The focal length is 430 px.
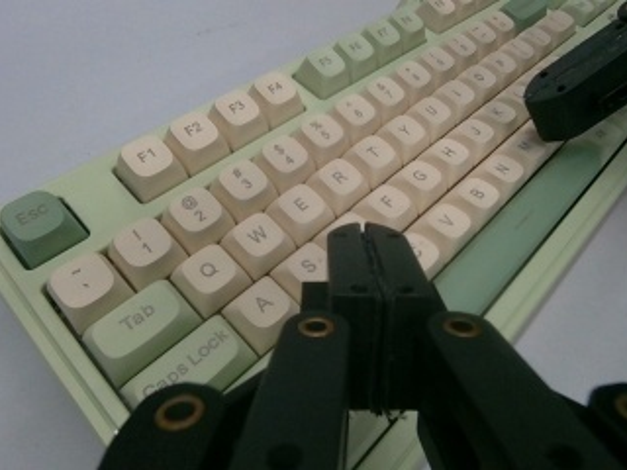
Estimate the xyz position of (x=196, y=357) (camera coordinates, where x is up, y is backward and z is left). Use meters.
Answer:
(-0.032, -0.113, 0.031)

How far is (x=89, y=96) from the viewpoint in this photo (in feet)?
0.707

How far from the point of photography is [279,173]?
14.8 centimetres

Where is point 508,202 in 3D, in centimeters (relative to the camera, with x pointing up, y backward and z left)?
(1.2, -16.0, -7.4)

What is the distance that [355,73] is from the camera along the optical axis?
18.8 centimetres

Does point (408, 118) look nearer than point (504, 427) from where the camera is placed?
No

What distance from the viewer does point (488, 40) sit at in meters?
0.210

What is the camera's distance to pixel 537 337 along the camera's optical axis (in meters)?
0.155

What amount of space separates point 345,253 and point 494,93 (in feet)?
0.487

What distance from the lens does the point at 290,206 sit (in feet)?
0.468

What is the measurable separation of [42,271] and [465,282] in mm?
129

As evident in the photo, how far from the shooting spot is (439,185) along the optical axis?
0.512ft

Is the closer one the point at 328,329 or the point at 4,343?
the point at 328,329

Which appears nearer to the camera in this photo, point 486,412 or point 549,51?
point 486,412

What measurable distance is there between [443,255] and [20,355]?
0.143 meters

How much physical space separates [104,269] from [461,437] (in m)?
0.102

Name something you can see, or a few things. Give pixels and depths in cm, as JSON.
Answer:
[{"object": "keyboard", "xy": [226, 126], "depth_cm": 15.7}]

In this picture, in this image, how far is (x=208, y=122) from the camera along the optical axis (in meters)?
0.154
